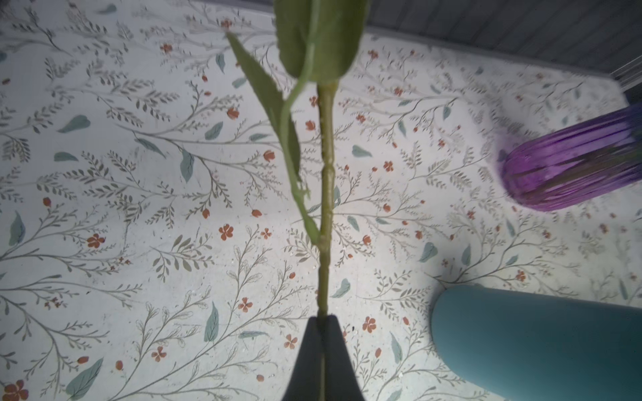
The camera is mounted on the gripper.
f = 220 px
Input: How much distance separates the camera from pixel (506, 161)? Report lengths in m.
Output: 0.364 m
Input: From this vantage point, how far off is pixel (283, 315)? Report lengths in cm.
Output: 25.1 cm
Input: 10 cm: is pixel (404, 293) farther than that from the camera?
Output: yes
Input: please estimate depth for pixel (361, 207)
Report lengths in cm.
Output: 30.5 cm
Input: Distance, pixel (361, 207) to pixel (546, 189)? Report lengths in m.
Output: 0.266 m
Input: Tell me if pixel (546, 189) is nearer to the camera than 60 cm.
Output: yes
